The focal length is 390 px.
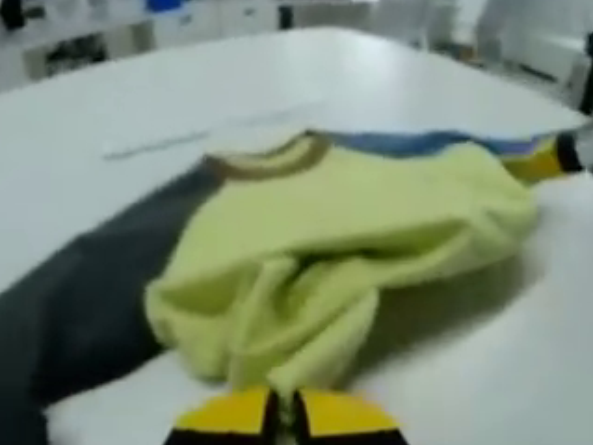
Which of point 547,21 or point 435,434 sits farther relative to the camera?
point 547,21

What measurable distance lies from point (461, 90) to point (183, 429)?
67.7 centimetres

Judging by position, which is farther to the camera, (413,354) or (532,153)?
(532,153)

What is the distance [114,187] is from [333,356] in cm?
29.2

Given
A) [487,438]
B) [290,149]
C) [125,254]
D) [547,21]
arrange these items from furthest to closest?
[547,21] → [290,149] → [125,254] → [487,438]

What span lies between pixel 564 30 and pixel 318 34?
12.139 ft

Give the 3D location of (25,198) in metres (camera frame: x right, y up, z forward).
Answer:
(-0.288, 0.026, 0.348)

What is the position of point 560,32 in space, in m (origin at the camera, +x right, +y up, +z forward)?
(2.795, 1.984, 3.107)

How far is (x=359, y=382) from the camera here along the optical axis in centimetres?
18.9

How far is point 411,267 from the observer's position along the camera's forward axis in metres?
0.199

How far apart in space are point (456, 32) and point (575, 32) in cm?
137.2

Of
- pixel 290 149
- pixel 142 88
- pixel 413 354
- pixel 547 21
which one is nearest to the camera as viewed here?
pixel 413 354

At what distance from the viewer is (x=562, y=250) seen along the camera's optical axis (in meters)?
0.269

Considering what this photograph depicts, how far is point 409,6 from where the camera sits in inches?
90.16

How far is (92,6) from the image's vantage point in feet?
5.903

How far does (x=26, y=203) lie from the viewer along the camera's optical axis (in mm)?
338

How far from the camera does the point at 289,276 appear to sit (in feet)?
0.653

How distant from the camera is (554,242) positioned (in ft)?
0.911

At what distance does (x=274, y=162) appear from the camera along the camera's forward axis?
0.369 metres

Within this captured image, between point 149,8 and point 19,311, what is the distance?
231.8cm

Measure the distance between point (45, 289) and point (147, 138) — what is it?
0.865 ft

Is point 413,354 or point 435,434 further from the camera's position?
point 413,354

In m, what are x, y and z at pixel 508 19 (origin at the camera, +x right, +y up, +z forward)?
(2.388, 2.254, 3.526)
